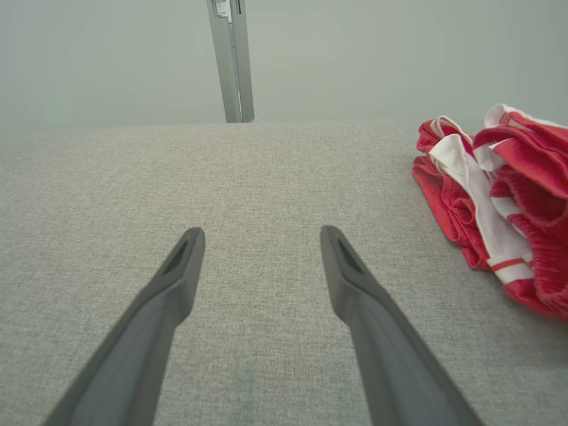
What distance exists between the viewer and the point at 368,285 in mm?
84

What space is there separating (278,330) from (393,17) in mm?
574

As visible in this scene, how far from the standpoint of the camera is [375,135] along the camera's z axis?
0.331 meters

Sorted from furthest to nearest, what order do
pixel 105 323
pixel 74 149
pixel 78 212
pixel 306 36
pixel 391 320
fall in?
pixel 306 36 → pixel 74 149 → pixel 78 212 → pixel 105 323 → pixel 391 320

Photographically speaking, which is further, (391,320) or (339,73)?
(339,73)

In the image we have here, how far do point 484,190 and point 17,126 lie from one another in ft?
3.274

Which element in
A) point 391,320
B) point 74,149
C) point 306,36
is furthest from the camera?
point 306,36

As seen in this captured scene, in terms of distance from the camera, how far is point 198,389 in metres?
0.147

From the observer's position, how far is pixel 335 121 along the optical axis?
1.194 feet

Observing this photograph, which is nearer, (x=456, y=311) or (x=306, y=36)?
(x=456, y=311)

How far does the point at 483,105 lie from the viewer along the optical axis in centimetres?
60.7

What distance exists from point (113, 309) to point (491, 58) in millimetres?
708

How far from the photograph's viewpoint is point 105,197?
26.0 cm

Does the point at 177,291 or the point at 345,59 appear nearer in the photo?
the point at 177,291

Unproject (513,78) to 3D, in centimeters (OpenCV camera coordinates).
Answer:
(42.8, -25.1, 57.7)

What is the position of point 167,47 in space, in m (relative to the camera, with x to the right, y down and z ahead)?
(-0.231, -0.329, 0.550)

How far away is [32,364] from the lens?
153 millimetres

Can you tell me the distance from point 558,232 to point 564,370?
0.230 feet

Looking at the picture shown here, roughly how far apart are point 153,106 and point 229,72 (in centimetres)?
19.6

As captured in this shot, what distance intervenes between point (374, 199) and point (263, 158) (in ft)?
0.384

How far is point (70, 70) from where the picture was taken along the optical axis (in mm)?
587

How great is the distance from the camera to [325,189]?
10.16 inches

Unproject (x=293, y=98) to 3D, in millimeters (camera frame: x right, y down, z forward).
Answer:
(19, -241, 619)
